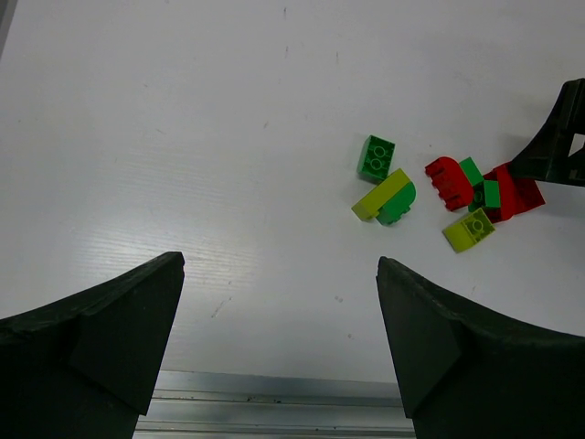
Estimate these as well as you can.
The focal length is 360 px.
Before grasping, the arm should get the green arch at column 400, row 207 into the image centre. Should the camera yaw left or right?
right

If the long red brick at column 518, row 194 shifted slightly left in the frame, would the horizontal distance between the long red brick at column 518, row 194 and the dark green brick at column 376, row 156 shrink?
yes

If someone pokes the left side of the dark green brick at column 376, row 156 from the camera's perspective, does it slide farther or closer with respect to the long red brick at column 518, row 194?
closer

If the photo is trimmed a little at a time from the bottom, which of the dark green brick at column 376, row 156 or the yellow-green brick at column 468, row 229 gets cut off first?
the yellow-green brick

